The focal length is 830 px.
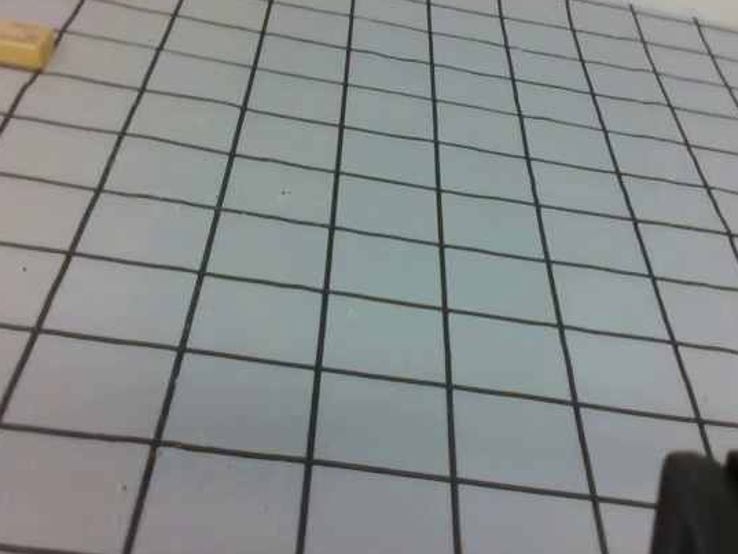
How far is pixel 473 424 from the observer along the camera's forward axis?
0.313 m

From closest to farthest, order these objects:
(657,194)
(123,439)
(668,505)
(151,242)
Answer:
(668,505) → (123,439) → (151,242) → (657,194)

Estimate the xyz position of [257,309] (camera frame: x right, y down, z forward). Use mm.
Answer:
(-44, 13, 333)

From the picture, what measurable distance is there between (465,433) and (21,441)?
0.500 feet

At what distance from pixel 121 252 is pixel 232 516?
0.127 m

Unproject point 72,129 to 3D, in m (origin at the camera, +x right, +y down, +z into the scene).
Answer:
(-0.136, -0.067, 0.390)

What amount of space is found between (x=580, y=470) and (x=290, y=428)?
0.356 ft

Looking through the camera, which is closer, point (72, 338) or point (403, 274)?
point (72, 338)

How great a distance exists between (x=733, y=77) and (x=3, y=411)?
506 mm

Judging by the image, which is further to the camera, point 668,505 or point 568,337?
point 568,337

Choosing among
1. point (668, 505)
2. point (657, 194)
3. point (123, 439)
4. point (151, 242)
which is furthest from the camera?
point (657, 194)

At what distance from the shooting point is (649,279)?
397 millimetres

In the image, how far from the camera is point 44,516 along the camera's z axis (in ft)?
0.839

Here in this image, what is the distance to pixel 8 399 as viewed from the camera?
0.926 feet

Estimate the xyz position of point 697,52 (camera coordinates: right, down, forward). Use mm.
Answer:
(231, -158, 590)

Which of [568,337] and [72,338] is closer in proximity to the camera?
[72,338]

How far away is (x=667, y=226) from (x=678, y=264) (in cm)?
2.9

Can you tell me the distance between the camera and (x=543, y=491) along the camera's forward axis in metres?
0.298

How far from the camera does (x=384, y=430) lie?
303 millimetres

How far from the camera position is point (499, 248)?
1.283 feet

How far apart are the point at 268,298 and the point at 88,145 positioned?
0.120m

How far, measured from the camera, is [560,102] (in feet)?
1.644

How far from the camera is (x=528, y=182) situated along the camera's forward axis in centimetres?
43.5
